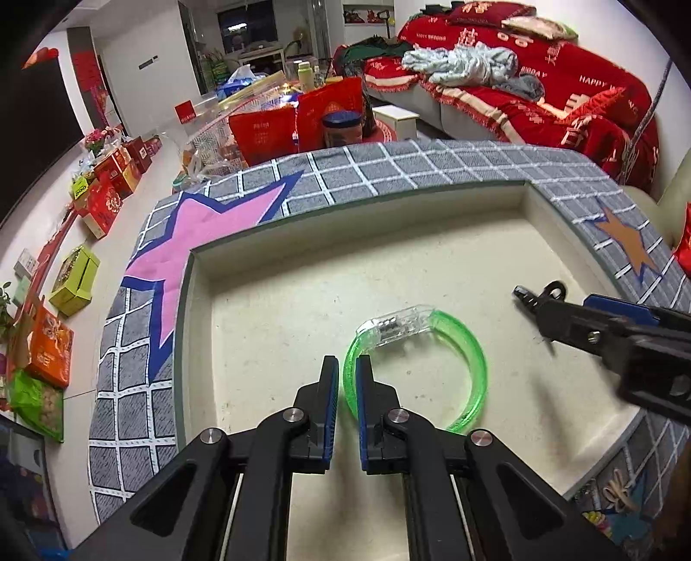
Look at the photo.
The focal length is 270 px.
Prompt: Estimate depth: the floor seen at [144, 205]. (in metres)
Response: Approximately 1.405 m.

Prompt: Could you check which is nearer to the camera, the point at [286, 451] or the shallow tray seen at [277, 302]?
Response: The point at [286, 451] sits closer.

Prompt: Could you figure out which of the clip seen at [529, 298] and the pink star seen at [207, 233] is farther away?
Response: The pink star is the farther one.

